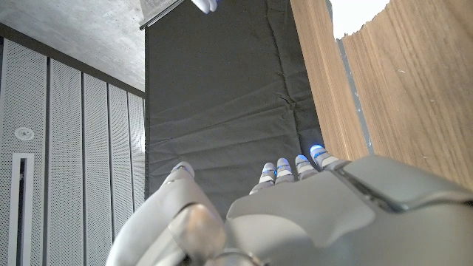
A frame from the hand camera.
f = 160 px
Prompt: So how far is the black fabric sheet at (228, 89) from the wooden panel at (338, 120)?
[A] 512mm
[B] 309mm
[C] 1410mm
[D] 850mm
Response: [A]

